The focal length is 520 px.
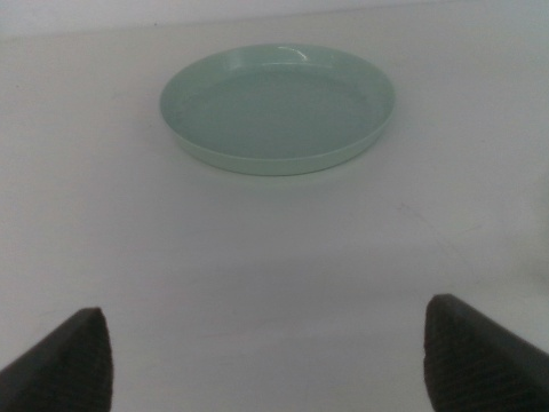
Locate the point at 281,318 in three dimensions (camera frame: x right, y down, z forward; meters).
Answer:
(0.004, 0.059, 0.269)

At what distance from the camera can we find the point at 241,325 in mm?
267

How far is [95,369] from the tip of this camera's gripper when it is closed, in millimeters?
40

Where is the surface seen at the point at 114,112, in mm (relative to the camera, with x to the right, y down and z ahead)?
(-137, -80, 443)

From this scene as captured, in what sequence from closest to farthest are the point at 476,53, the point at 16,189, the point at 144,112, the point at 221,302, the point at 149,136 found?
the point at 221,302
the point at 16,189
the point at 149,136
the point at 144,112
the point at 476,53

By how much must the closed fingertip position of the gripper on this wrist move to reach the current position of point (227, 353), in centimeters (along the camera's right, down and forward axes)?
(-2.4, 4.3, 13.6)

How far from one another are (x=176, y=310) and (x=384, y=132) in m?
0.219

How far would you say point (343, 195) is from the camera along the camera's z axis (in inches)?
13.64

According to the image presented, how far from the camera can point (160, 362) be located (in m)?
0.252

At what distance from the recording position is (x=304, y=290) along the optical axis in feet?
0.932

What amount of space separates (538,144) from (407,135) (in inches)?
3.58

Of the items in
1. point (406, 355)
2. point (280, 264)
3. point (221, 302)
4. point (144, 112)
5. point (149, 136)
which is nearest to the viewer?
point (406, 355)

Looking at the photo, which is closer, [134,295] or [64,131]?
[134,295]

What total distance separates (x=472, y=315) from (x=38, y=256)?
0.276 meters

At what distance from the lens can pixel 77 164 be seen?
1.264 ft

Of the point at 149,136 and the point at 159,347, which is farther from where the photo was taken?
the point at 149,136

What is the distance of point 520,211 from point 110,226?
0.258 metres

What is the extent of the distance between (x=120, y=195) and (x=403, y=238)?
0.190m

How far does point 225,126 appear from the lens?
0.415 m

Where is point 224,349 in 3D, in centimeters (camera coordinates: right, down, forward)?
(-2.5, 7.1, 25.6)

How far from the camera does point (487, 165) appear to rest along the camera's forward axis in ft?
1.196

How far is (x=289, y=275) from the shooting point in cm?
29.3

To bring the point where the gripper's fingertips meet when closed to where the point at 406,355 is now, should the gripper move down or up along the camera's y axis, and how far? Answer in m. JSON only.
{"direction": "down", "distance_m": 0.043}

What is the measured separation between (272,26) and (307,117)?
203 millimetres

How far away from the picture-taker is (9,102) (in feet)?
1.521

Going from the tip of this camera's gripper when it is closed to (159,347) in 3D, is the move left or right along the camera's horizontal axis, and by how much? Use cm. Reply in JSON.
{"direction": "left", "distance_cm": 5.8}

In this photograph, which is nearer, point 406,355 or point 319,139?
point 406,355
